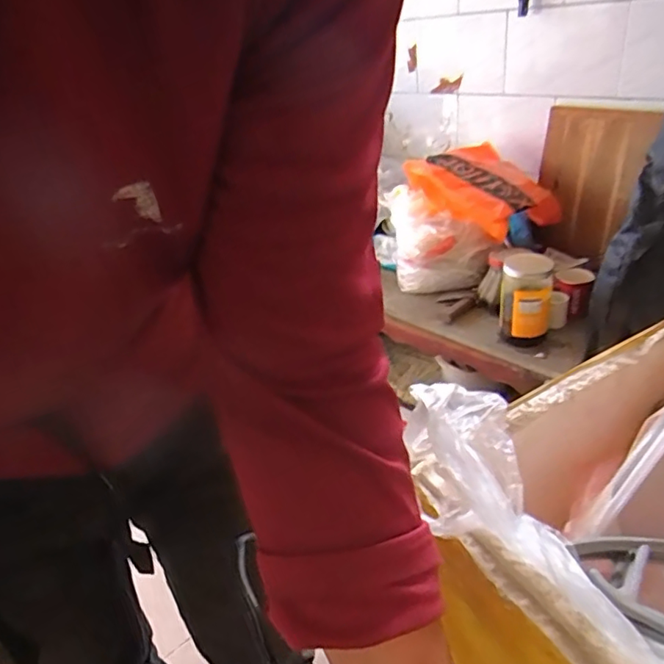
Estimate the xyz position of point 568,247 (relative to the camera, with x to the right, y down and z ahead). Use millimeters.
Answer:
(617, -222, 1427)

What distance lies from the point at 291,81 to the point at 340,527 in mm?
218

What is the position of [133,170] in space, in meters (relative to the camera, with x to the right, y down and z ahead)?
(-0.073, -0.059, 0.200)

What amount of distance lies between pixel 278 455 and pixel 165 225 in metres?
0.137

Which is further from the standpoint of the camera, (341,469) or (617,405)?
(617,405)

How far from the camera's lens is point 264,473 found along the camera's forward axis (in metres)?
0.302

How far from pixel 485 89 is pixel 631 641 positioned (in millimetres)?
1523

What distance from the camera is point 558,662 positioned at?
289mm

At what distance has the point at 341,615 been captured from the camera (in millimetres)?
288

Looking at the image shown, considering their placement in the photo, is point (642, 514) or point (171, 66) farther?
point (642, 514)

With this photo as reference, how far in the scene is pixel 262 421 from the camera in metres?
0.294

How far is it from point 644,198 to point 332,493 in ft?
3.386

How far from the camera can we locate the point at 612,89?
130.6cm

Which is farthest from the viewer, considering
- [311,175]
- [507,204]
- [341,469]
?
[507,204]

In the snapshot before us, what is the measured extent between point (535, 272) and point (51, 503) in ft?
3.023

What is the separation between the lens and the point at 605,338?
3.464 ft

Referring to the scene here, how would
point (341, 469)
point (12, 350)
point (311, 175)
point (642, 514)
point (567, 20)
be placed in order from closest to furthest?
point (311, 175), point (12, 350), point (341, 469), point (642, 514), point (567, 20)

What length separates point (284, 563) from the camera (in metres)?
0.300

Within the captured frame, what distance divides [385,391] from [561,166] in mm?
1339

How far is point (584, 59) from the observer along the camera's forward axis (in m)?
1.354

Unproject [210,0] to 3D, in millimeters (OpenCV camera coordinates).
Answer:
(-36, -99, 163)

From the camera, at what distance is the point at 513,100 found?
151.0 centimetres

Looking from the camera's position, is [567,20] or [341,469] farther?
[567,20]
